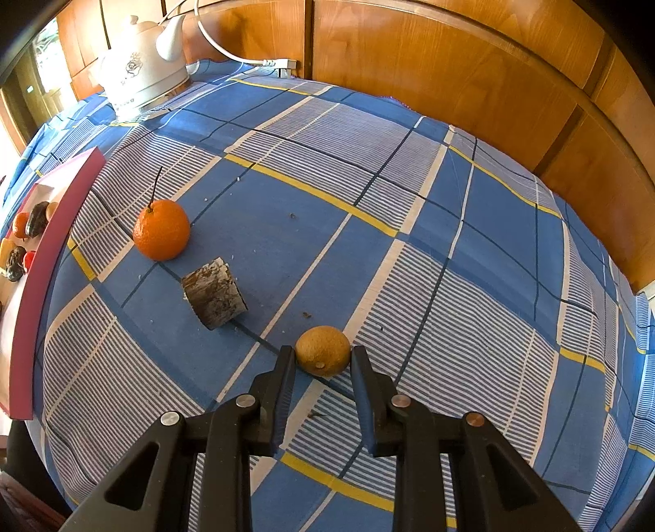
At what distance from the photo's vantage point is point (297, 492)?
99mm

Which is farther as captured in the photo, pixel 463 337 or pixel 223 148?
pixel 223 148

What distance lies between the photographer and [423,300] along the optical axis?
15.2 cm

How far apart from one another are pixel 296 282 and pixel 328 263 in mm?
24

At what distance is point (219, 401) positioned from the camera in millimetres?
119

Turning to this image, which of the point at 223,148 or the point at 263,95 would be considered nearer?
the point at 223,148

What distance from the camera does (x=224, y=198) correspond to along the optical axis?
0.176m

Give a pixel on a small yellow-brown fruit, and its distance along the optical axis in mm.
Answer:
(323, 348), 115 mm

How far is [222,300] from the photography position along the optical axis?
0.117 meters

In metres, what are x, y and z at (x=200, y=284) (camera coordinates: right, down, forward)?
(-0.060, 0.000, 0.114)

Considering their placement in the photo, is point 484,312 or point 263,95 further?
point 263,95

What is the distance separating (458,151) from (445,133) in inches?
1.36

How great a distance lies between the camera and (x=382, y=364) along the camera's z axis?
5.26 inches

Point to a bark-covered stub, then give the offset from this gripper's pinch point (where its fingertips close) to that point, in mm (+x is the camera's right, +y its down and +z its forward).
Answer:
(215, 298), offset (-53, -30, -14)

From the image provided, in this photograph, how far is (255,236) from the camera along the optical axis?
0.164 m

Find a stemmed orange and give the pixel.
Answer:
(162, 235)

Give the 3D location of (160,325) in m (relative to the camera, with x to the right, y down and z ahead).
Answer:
(-0.101, 0.025, 0.133)

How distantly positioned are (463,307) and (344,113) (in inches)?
9.41

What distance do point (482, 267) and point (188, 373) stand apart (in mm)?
213

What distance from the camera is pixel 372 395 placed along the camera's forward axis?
8.1 cm
